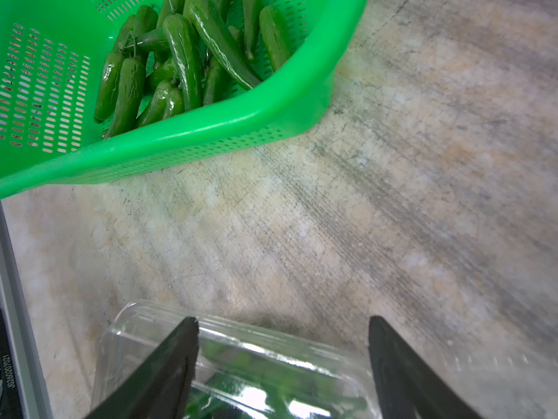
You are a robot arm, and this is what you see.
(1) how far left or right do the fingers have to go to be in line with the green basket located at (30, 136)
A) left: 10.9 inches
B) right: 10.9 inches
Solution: A)
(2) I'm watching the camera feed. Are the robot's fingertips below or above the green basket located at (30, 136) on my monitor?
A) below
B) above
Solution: A)
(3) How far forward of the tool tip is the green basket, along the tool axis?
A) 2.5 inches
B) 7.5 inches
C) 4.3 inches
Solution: B)
